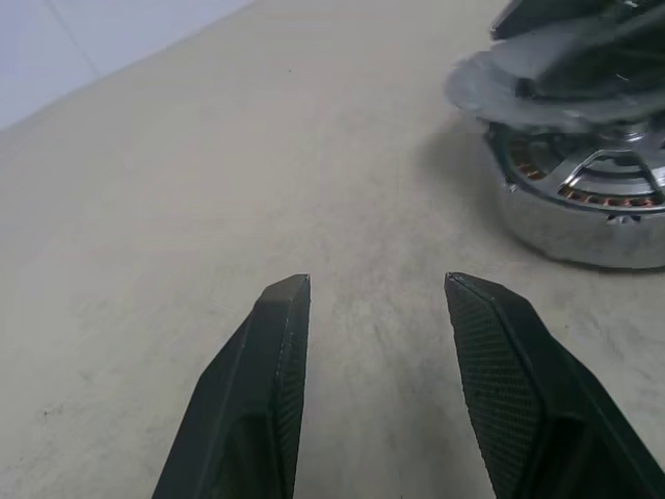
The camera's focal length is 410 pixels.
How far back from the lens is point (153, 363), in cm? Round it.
About 15 cm.
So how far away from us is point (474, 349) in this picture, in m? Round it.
About 0.08 m.
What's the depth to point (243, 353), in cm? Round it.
About 7 cm.
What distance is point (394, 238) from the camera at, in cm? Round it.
About 16 cm.
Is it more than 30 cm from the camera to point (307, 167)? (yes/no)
No.
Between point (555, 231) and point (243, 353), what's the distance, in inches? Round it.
About 4 in.
